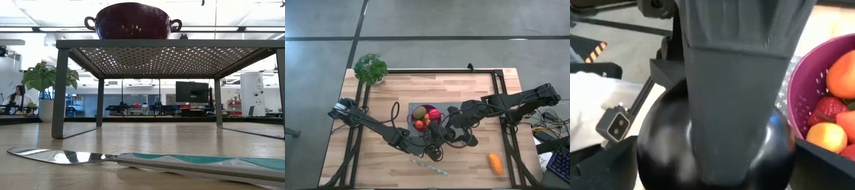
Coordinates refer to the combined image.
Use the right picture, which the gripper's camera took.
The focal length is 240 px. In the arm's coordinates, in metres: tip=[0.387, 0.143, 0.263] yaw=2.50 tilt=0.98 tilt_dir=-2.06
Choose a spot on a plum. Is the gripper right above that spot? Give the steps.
Plum: at (663, 152)
Going straight down, the gripper lands at: (716, 147)
Offset right in the image ~ -0.016 m
Offset up in the image ~ -0.013 m
Image right, in the arm's axes = (cos(yaw), sin(yaw)) = (cos(2.50), sin(2.50)) = (-0.801, 0.598)
Image up, in the arm's axes = (-sin(yaw), cos(yaw)) = (-0.598, -0.801)
Move = offset right * image right + offset up * image up = -0.016 * (-0.801, 0.598) + (-0.013) * (-0.598, -0.801) = (0.021, 0.001) m
Goal = tip + move = (0.387, 0.143) + (0.021, 0.001) = (0.408, 0.144) m
Length of the move = sqrt(0.021**2 + 0.001**2) = 0.021 m
Lined up (within 0.02 m)? 0.021 >= 0.02, so no
